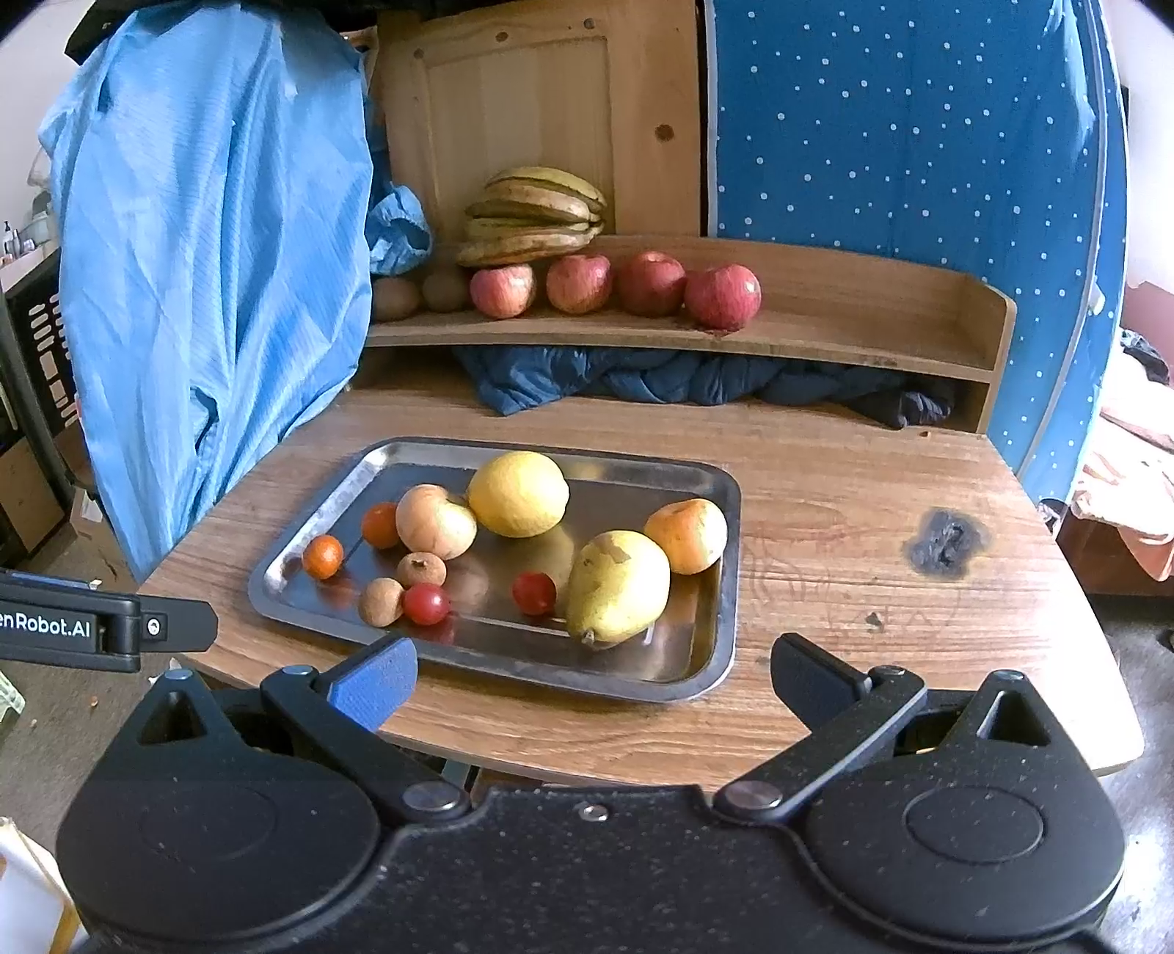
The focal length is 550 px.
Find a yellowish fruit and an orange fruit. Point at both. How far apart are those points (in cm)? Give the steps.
Yellowish fruit: at (519, 492), depth ≈ 33.1 cm
Orange fruit: at (376, 528), depth ≈ 34.8 cm
Difference in the image plane ≈ 10.3 cm
Depth difference = 34.8 - 33.1 = 1.7 cm
Distance = sqrt(difference in the image plane^2 + depth difference^2) = sqrt(10.3^2 + 1.7^2) = 10.4 cm
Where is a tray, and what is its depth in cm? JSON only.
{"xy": [682, 657], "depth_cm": 27.8}
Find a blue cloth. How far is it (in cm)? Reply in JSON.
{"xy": [205, 144], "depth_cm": 29.6}
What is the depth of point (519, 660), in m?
0.283
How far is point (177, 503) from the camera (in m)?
0.365
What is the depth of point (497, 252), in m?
0.474
